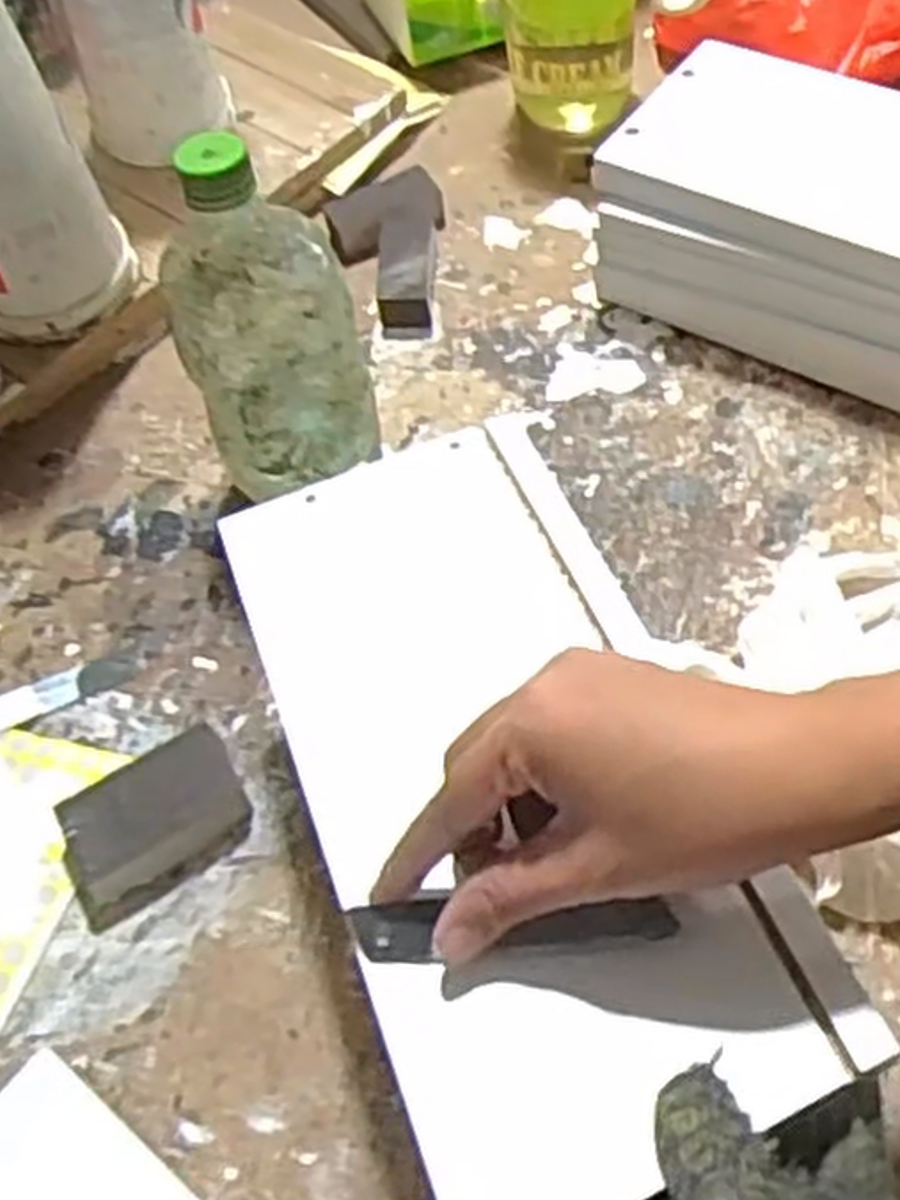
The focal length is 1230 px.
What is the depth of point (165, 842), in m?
0.503
